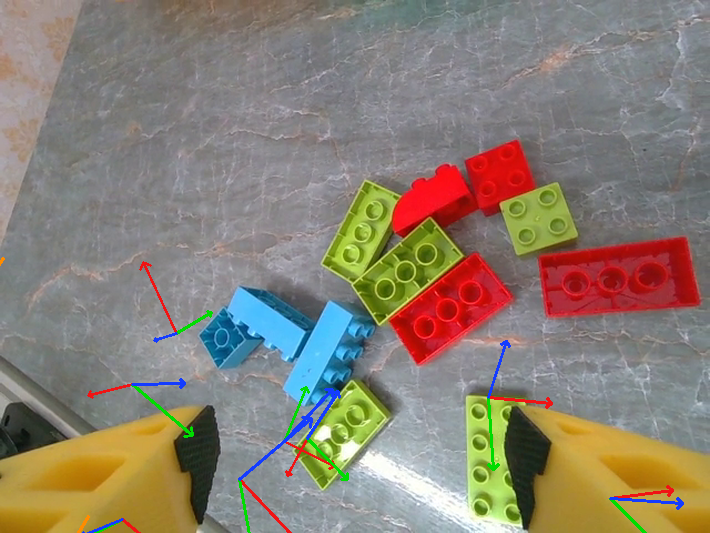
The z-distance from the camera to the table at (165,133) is 40.3 centimetres.
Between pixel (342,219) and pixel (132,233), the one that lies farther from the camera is pixel (132,233).
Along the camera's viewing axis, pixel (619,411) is 21.6 centimetres out.
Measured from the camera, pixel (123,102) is 44.0 centimetres away.
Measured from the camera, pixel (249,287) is 33.1 centimetres away.
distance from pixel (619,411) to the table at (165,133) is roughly 41.3 centimetres
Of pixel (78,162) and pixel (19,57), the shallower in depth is pixel (78,162).
